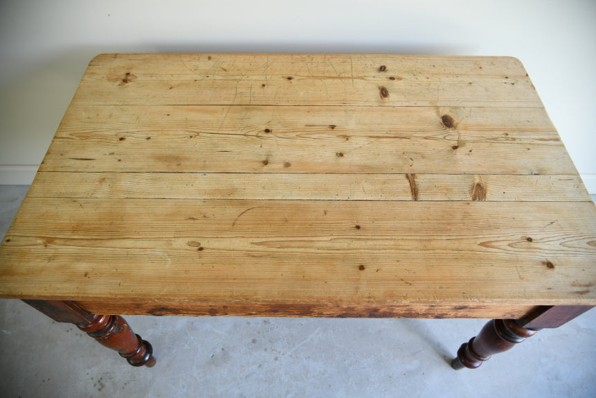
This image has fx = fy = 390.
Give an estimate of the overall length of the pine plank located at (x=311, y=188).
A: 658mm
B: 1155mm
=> B
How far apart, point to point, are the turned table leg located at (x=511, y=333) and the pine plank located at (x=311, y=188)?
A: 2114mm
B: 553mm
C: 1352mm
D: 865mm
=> B
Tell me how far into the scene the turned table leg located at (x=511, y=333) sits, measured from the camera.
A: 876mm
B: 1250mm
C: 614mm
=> A
